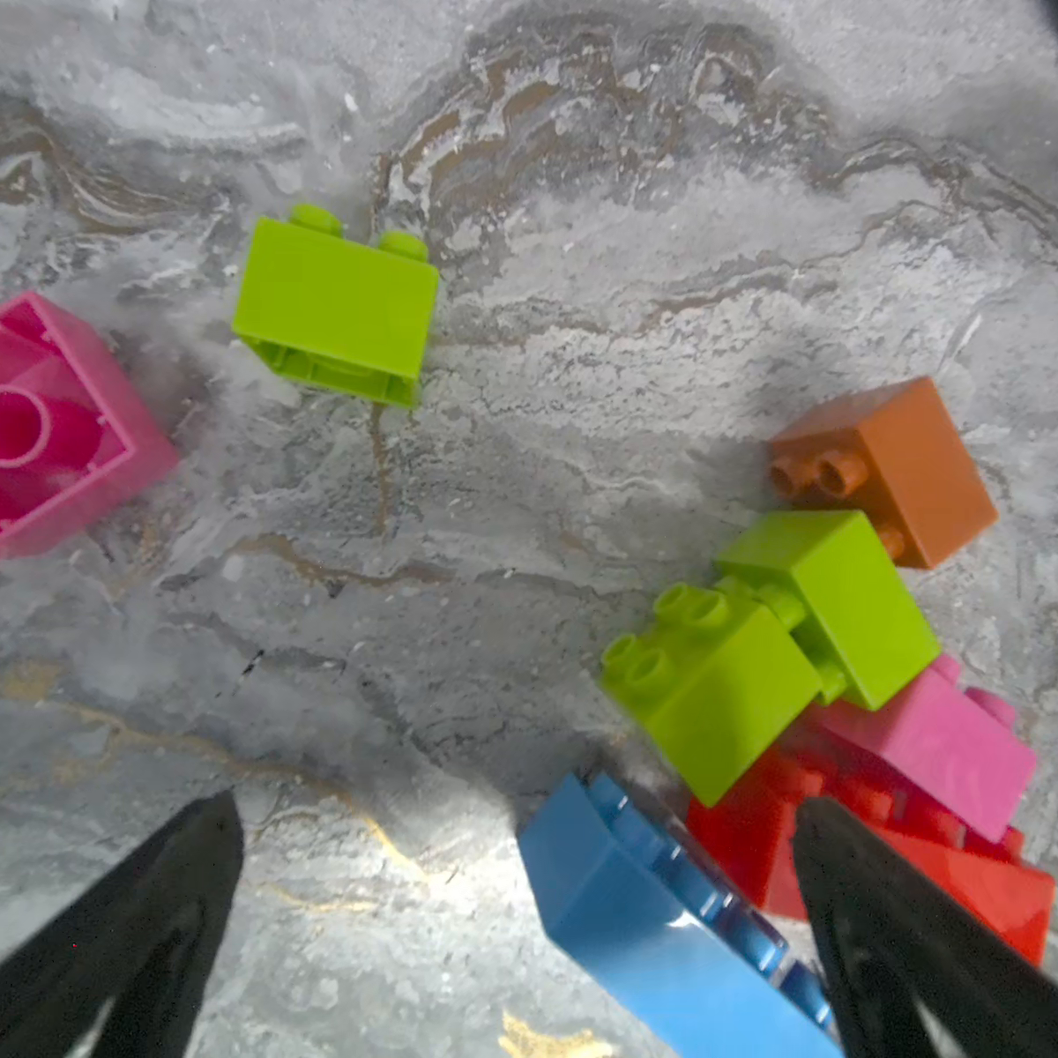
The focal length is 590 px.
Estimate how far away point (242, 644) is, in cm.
12.7
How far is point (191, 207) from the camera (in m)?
0.13
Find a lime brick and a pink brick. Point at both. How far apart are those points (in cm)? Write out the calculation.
Lime brick: at (337, 302), depth ≈ 10.2 cm
Pink brick: at (936, 733), depth ≈ 11.7 cm
Difference in the image plane ≈ 13.6 cm
Depth difference = 11.7 - 10.2 = 1.5 cm
Straight-line distance = √(difference in the image plane² + depth difference²) = √(13.6² + 1.5²) = 13.7 cm
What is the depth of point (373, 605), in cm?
13.2
